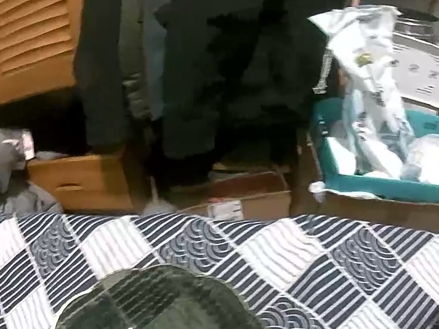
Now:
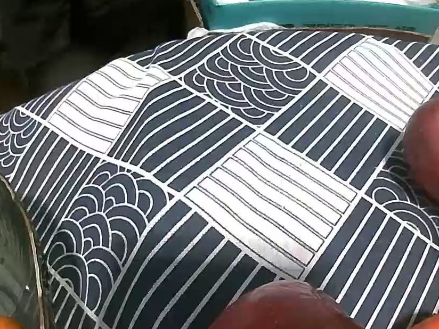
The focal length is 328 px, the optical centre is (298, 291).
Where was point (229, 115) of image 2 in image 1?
[355, 286]
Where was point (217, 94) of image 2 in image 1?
[348, 270]
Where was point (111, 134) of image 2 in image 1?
[286, 277]
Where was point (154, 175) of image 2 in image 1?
[321, 318]
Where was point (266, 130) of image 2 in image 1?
[373, 299]
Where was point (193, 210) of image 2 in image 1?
out of view
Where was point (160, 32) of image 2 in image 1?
[271, 153]
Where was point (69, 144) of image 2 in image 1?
[254, 271]
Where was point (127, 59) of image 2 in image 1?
[293, 221]
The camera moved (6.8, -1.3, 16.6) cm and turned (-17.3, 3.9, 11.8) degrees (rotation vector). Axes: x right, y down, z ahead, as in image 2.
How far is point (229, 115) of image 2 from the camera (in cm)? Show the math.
In image 1: (355, 286)
Lens distortion: too large to triangulate
Depth by eye ~ 17.9 cm
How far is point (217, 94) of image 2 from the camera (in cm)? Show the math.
In image 1: (348, 270)
Lens distortion: too large to triangulate
Depth by eye ~ 18.0 cm
